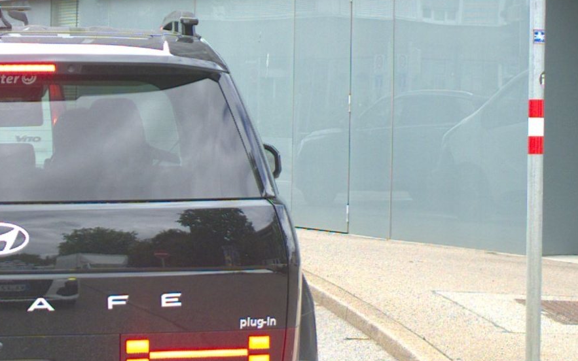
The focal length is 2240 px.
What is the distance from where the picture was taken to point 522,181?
21.4 meters

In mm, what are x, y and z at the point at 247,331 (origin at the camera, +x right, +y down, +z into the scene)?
(-112, 406, 6078)

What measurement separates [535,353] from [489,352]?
0.87 feet

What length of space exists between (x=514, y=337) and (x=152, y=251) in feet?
24.0

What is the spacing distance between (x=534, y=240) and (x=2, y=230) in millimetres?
15560

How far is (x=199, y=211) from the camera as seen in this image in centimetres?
608

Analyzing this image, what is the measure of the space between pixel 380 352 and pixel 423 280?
4.04 m

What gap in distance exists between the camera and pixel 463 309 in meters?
14.6

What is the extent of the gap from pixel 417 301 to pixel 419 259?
4454 millimetres

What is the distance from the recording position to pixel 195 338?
20.0ft

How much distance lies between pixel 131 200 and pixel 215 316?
44cm

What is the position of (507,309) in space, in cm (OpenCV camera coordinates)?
(141, 83, 1464)

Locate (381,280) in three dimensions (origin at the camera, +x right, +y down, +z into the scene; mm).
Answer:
(682, 733, 16662)

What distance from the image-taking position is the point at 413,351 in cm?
1237

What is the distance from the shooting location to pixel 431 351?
39.6ft

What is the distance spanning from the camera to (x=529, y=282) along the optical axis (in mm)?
17347

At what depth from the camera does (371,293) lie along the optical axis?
50.7 feet

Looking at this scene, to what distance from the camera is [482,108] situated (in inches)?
869
